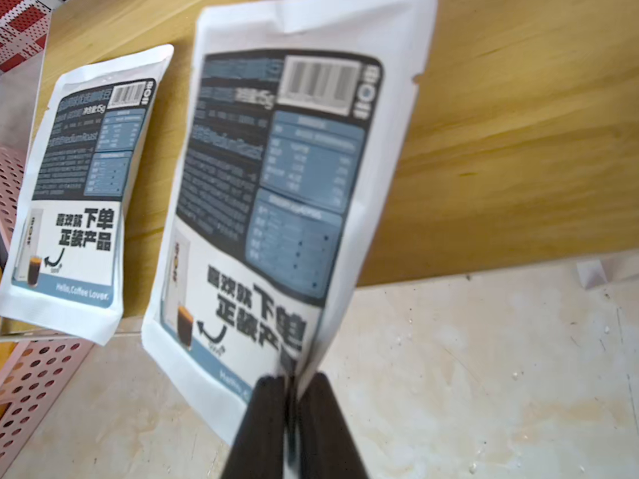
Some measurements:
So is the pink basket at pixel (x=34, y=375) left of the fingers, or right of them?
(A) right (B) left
(B)
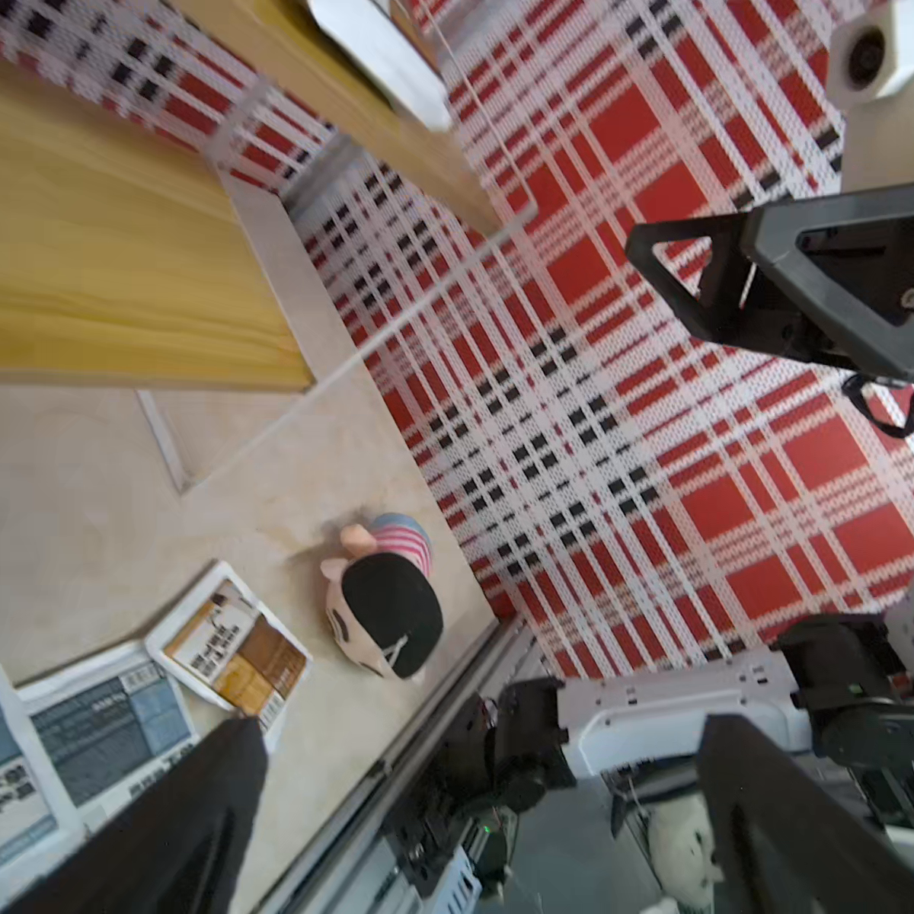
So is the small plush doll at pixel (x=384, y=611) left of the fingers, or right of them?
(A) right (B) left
(B)
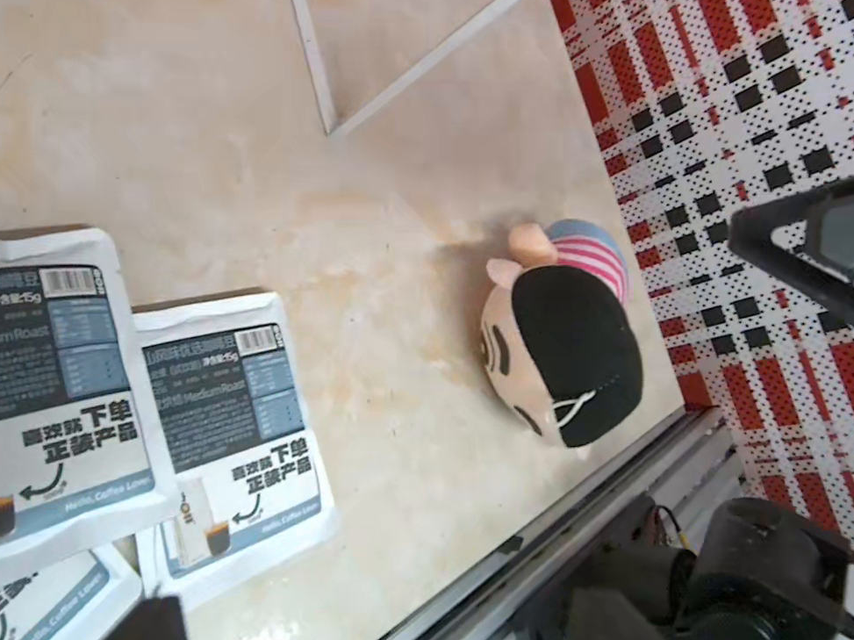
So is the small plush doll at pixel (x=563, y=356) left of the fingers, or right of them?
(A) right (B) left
(A)
